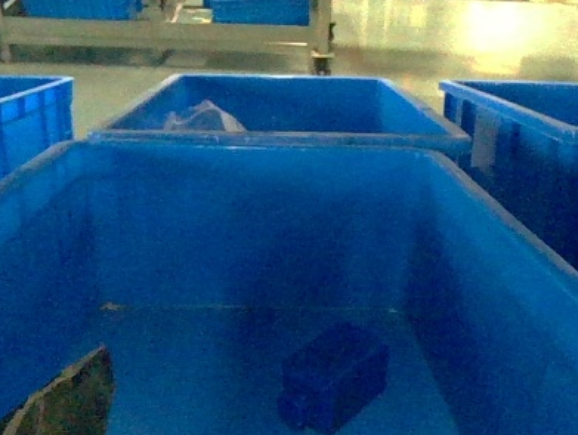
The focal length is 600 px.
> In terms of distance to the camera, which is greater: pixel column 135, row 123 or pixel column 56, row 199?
Seen from the camera, of pixel column 135, row 123 and pixel column 56, row 199 the further one is pixel column 135, row 123.
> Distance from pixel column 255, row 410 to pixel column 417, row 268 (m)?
The segment joining pixel column 417, row 268 and pixel column 255, row 410 has a length of 0.186 metres.
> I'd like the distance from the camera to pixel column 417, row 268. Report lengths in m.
Pixel column 417, row 268 lies at roughly 0.512 metres from the camera.
